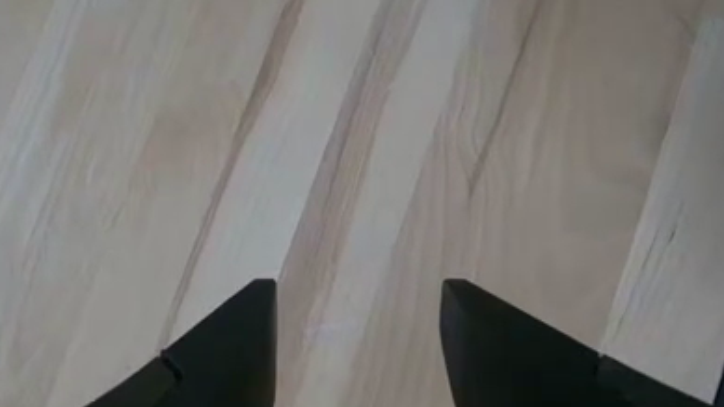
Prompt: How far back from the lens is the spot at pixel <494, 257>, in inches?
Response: Approx. 10.6 inches

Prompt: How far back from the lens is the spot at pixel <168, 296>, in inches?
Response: Approx. 11.5 inches

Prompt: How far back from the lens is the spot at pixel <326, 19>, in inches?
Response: Approx. 12.0 inches

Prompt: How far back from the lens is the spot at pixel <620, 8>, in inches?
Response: Approx. 11.0 inches

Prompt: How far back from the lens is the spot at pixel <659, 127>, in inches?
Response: Approx. 10.6 inches

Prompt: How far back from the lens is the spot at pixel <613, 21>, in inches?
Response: Approx. 11.0 inches

